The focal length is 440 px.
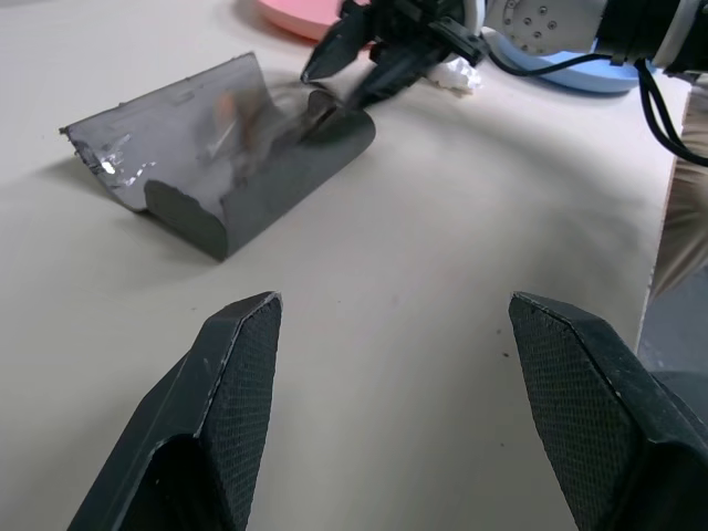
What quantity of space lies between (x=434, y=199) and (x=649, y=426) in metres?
0.244

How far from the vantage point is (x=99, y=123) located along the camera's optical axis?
0.814 ft

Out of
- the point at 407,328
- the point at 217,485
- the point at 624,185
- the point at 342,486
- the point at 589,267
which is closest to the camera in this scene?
the point at 217,485

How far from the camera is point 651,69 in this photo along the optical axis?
332 millimetres

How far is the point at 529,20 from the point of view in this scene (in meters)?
0.304

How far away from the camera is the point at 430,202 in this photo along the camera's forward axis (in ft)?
0.950

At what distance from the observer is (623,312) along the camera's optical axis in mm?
247

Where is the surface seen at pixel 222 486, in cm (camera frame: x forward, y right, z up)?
(6.3, -1.9, -3.2)

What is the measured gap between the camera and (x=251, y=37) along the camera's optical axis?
1.475 feet

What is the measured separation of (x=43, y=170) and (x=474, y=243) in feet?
0.867

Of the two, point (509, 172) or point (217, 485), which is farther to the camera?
point (509, 172)

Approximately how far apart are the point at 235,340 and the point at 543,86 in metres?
0.486

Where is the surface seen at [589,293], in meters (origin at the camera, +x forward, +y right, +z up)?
(0.253, 0.137, -0.015)

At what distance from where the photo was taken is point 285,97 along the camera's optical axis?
36.2 cm

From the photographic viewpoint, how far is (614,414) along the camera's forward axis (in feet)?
0.205

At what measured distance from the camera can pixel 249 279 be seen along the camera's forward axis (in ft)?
0.738

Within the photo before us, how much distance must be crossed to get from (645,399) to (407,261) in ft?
0.621

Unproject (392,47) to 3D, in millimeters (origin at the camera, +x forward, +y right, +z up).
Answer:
(292, 26, 148)

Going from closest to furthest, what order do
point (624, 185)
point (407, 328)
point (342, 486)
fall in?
point (342, 486)
point (407, 328)
point (624, 185)

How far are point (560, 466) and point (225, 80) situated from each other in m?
0.325

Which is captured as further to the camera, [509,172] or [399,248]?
[509,172]

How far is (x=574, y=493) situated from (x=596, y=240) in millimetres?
255

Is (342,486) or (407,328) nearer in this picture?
(342,486)
